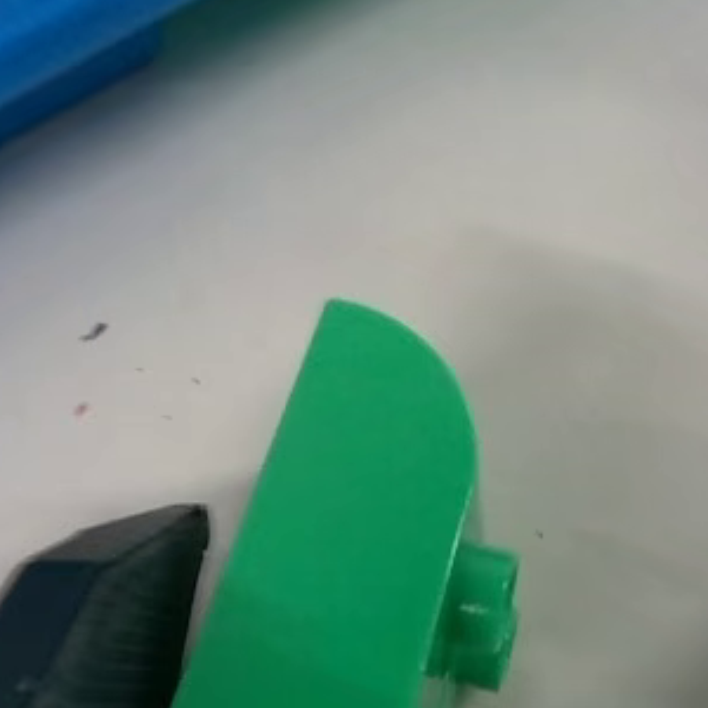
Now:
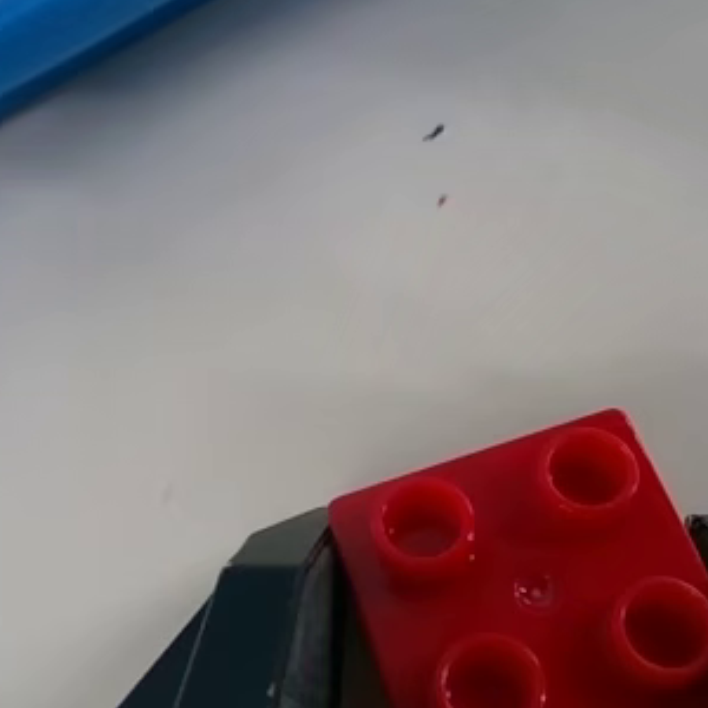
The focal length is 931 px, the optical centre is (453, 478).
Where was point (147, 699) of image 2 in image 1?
on the gripper
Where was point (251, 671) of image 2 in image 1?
on the gripper
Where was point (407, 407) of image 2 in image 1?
out of view
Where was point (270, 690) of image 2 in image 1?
on the gripper
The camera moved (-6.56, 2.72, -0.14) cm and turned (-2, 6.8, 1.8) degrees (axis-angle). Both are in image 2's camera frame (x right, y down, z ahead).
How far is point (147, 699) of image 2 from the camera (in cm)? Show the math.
Same point in image 1: it moves with the camera, so can't triangulate
Estimated depth ~ 6.8 cm
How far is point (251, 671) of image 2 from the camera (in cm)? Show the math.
Same point in image 1: it moves with the camera, so can't triangulate
Estimated depth ~ 7.0 cm
